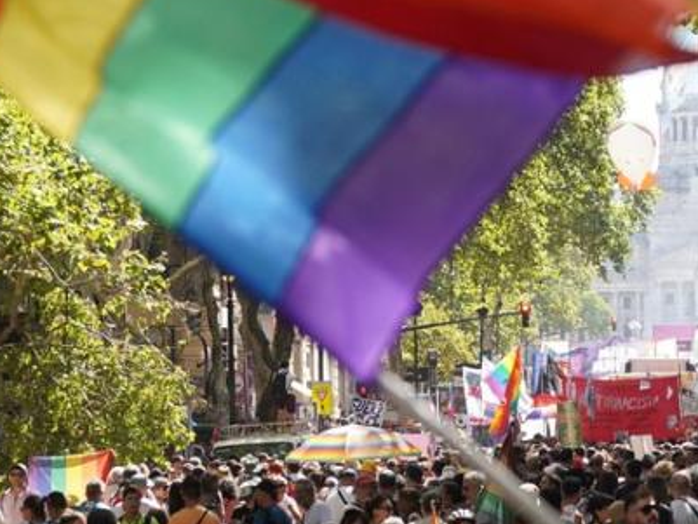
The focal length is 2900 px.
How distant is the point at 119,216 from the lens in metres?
38.2

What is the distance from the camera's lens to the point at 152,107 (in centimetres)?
612

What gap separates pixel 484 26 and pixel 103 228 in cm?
3025

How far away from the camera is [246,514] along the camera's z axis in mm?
19537

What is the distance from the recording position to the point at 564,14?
4.84 meters

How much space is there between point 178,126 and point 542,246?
68756 mm

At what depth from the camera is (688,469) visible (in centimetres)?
2339

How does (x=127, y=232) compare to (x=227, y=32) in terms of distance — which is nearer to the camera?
(x=227, y=32)

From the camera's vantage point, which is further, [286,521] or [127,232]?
[127,232]

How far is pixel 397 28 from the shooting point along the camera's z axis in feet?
17.6

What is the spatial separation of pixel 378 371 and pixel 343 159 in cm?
55

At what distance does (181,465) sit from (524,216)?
3585cm

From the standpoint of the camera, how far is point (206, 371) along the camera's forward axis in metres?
75.4

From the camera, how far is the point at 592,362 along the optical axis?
3024 inches

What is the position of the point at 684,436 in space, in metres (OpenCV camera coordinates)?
(5.80, 3.01, 49.96)

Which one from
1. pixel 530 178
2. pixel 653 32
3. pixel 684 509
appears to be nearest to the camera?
pixel 653 32

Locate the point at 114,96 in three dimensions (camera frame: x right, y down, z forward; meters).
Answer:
(-0.50, -0.35, 6.16)

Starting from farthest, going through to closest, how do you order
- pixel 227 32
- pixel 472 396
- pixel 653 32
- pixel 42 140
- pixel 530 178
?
pixel 530 178
pixel 472 396
pixel 42 140
pixel 227 32
pixel 653 32

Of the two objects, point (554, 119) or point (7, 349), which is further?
point (7, 349)

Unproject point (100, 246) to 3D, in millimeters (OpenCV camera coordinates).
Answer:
(-3250, -206, 38192)

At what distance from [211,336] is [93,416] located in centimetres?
2837

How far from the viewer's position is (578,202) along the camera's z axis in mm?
74032

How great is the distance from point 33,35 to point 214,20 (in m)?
0.50
